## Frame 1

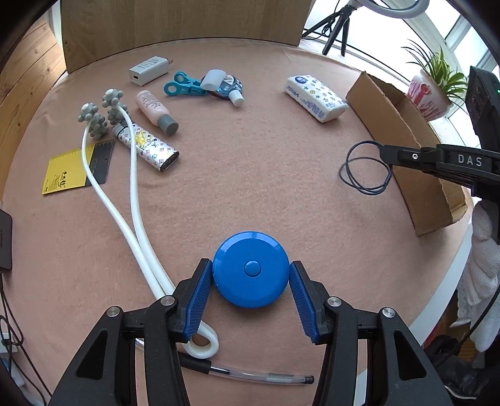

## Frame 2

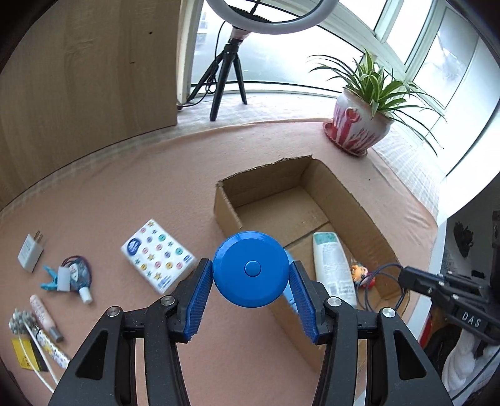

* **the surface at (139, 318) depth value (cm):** 6.5
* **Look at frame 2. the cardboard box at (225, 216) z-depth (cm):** 21.1
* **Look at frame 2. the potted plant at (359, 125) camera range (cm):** 36.9
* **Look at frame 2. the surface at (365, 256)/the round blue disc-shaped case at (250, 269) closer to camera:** round blue disc-shaped case at (250, 269)
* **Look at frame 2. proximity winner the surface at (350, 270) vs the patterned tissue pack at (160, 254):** patterned tissue pack at (160, 254)
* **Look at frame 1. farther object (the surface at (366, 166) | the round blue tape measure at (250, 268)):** surface at (366, 166)
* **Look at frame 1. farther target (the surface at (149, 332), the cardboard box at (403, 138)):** cardboard box at (403, 138)
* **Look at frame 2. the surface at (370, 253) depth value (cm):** 22.0
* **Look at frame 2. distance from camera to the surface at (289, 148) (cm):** 38.0
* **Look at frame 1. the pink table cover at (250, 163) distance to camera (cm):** 17.1
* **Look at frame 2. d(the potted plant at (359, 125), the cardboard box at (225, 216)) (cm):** 39.2
